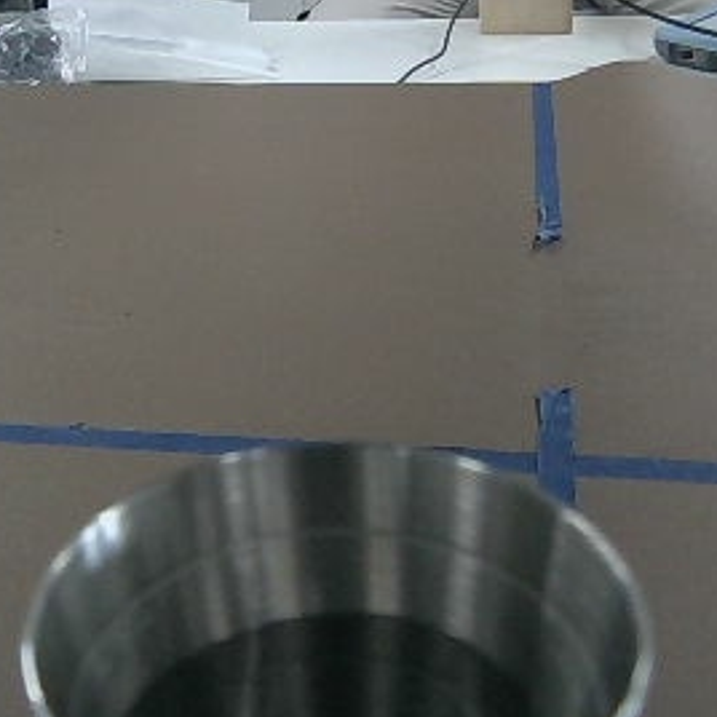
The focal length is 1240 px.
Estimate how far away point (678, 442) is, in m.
0.335
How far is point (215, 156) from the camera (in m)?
0.601
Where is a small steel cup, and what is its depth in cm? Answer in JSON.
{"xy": [319, 632], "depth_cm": 12.0}
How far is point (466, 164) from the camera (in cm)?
56.6
